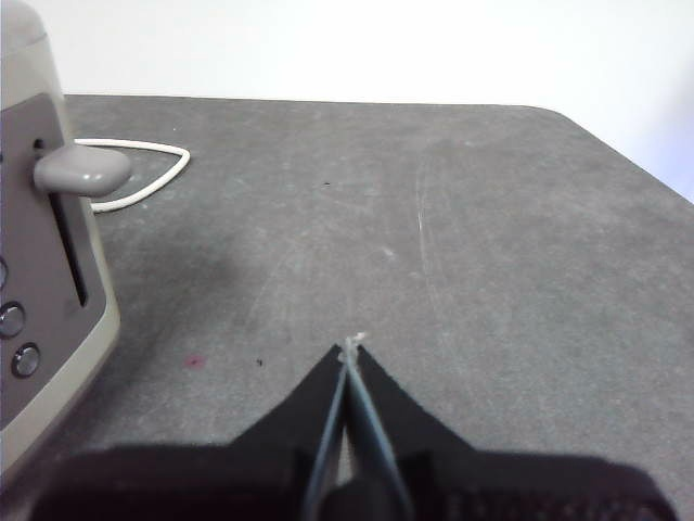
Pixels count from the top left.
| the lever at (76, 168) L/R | Left |
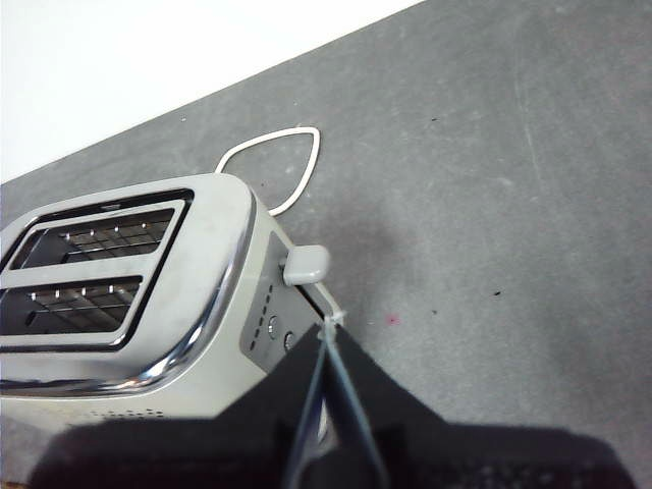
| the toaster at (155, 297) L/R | Left |
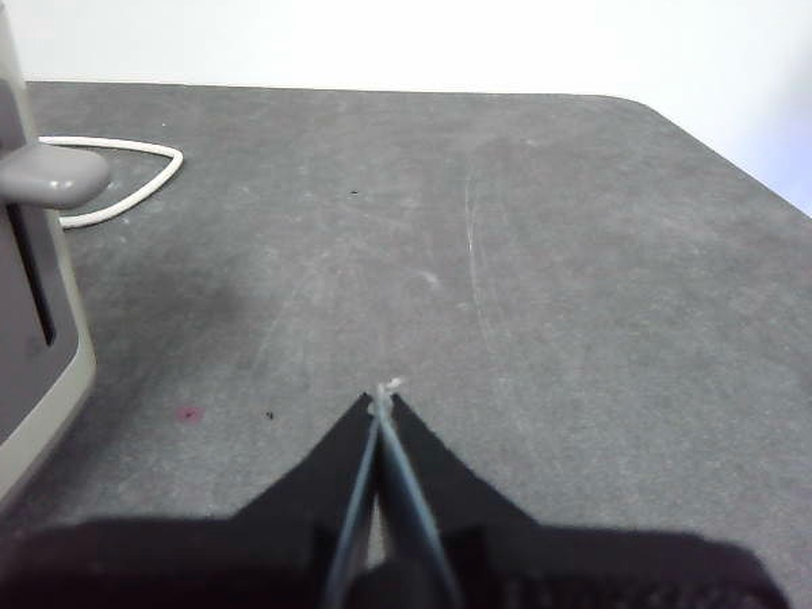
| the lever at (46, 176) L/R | Left |
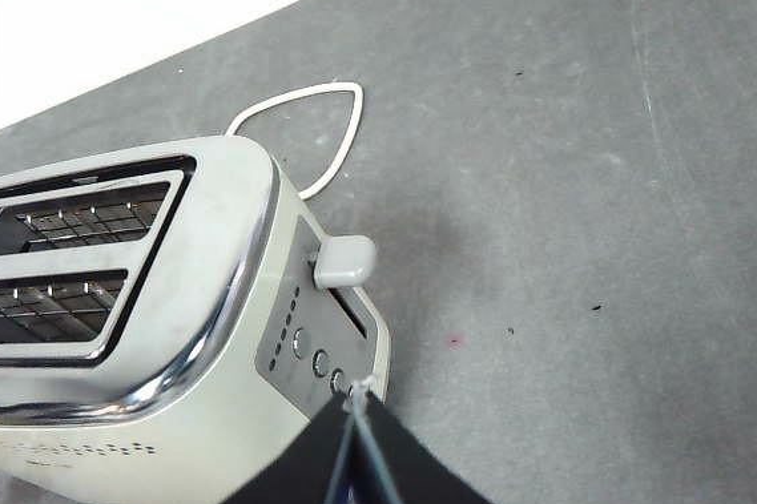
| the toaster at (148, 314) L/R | Left |
